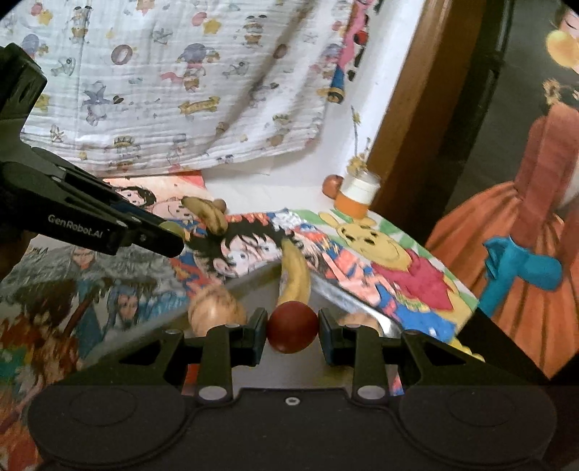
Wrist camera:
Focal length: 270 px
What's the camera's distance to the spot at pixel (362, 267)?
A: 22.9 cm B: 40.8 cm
B
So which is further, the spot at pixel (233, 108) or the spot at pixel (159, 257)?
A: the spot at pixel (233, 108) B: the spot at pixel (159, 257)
A
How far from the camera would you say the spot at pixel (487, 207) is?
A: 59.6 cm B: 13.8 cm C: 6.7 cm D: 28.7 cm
A
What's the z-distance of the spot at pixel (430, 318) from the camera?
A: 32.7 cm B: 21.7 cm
A
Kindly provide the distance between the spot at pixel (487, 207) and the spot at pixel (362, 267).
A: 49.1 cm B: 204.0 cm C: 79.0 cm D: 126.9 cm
A
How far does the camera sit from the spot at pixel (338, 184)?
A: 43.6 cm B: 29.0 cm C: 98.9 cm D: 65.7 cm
D
